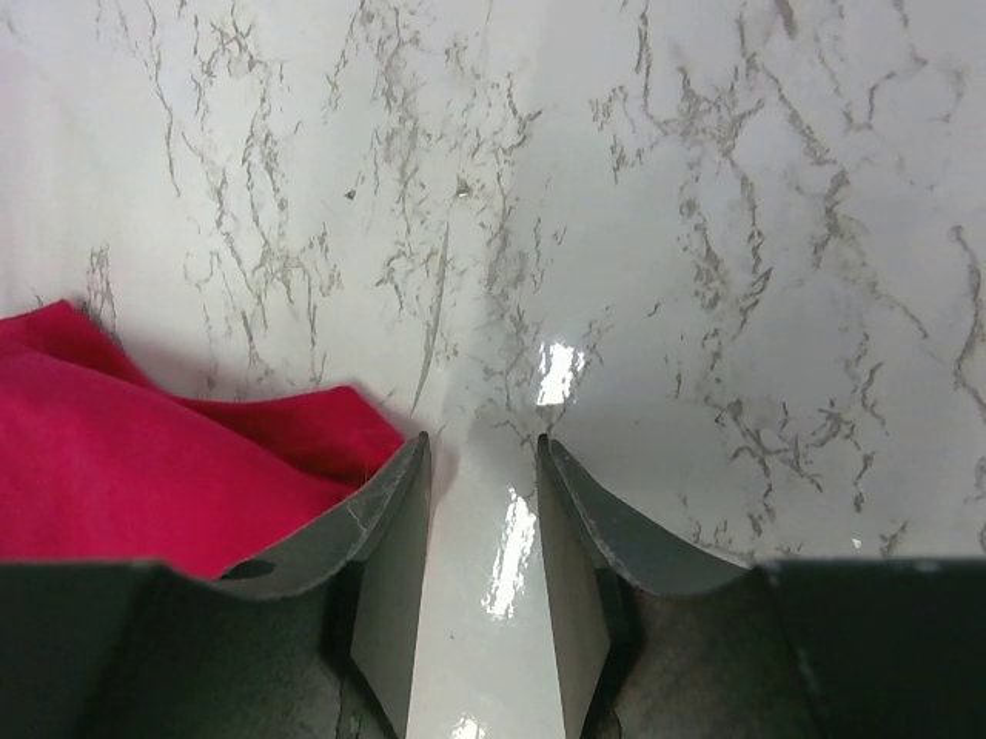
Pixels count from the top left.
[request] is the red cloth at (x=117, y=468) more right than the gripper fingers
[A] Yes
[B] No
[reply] [B]
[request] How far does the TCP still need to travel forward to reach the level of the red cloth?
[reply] 1.7 centimetres
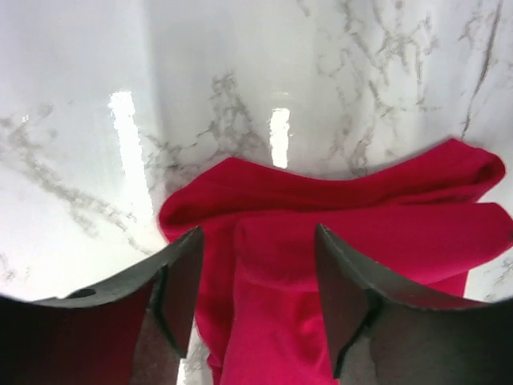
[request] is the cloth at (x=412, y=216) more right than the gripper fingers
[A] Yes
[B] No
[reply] [A]
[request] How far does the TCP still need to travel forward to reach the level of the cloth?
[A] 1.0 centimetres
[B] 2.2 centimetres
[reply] [B]
